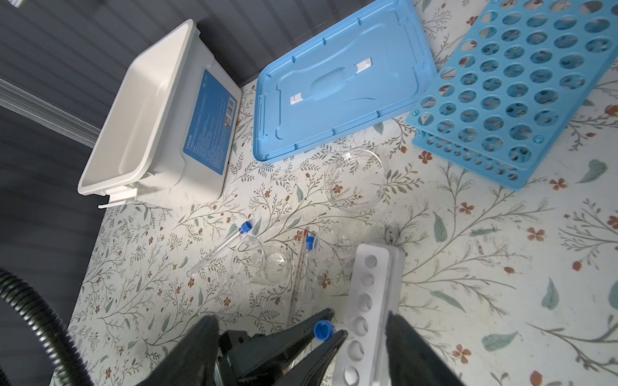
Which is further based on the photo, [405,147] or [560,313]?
[405,147]

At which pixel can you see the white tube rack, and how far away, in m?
(382, 284), 0.270 m

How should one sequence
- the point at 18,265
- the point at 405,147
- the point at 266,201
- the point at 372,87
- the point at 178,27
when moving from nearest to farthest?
the point at 405,147, the point at 372,87, the point at 266,201, the point at 178,27, the point at 18,265

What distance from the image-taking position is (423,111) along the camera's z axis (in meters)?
0.30

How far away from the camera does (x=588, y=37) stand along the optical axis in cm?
24.1

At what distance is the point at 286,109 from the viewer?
1.650 ft

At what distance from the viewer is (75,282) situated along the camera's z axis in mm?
708

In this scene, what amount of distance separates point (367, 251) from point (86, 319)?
731mm

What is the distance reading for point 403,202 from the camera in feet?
1.10

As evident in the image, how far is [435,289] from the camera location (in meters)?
0.29

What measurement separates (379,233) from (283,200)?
0.565 feet

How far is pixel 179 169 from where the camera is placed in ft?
1.40

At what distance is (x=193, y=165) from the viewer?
45.3cm

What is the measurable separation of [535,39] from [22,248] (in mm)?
1075

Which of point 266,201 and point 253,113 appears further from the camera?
point 253,113

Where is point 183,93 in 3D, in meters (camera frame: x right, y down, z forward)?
(-0.227, -0.168, 0.444)

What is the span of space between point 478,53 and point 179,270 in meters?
0.58

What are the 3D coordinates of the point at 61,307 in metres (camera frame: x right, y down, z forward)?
(-0.667, 0.289, 0.673)
